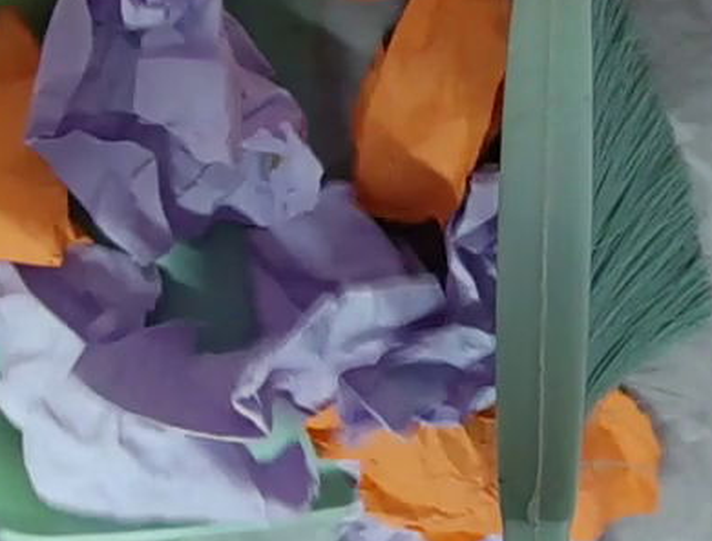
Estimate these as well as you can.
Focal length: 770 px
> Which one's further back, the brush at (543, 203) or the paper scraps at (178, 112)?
The paper scraps.
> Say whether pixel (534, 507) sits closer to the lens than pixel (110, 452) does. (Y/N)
Y.
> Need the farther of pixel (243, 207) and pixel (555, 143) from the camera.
Pixel (243, 207).
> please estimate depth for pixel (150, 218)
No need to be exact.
Around 155 millimetres.
